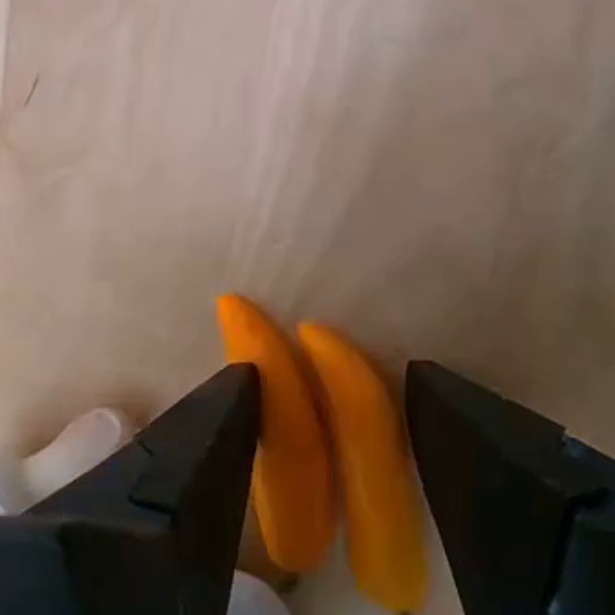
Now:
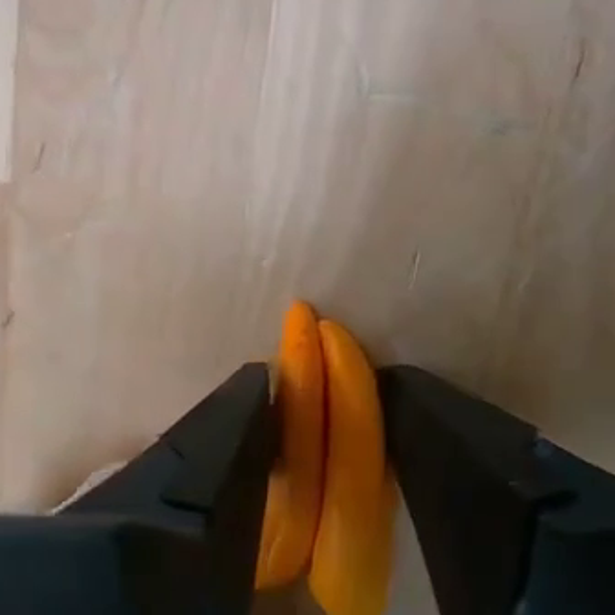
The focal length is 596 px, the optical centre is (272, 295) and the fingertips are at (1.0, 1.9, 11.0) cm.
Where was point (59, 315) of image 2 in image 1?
[46, 259]
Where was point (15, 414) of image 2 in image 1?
out of view
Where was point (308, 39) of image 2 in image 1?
out of view
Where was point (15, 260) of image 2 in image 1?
[0, 198]
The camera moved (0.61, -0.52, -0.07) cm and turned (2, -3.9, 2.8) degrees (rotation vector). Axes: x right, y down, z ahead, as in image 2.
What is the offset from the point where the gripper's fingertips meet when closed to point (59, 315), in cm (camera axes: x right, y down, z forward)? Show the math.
In image 1: (46, 259)
Lens distortion: small
Corrected for the turn = (46, 259) rotated by (-2, 3.9, -2.8) degrees = (91, 290)
Shift in x = 91 − 59 = 32 px
Pixels from centre = 91 − 272 = -181 px
Depth = (focal length × move right − pixels from centre × move ahead) ÷ shift = (596 × 0.61 − (-181) × (-0.07)) ÷ 32 = (363.56 − 12.67) ÷ 32 = 350.89 ÷ 32 = 11.0 cm
Right of the camera = (x − centre x) × depth ÷ focal length = (59 − 272) × 11.0 ÷ 596 = -3.9 cm
Down from the camera = (y − centre y) × depth ÷ focal length = (315 − 295) × 11.0 ÷ 596 = 0.4 cm
Offset = (right, down, depth) − fingertips = (-3.9, 0.4, 11.0) − (1.0, 1.9, 11.0) = (-4.9, -1.5, 0.0) cm
Is that point where the fingertips would close? maybe
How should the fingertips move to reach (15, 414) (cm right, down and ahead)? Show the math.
In image 1: out of view, so can't triangulate
Depth by eye ≈ 12.6 cm
Right of the camera = (x − centre x) × depth ÷ focal length = (15 − 272) × 12.6 ÷ 596 = -5.4 cm
Down from the camera = (y − centre y) × depth ÷ focal length = (414 − 295) × 12.6 ÷ 596 = 2.5 cm
Offset = (right, down, depth) − fingertips = (-5.4, 2.5, 12.6) − (1.0, 1.9, 11.0) = (-6.4, 0.6, 1.6) cm
Is that point where the fingertips would close? no
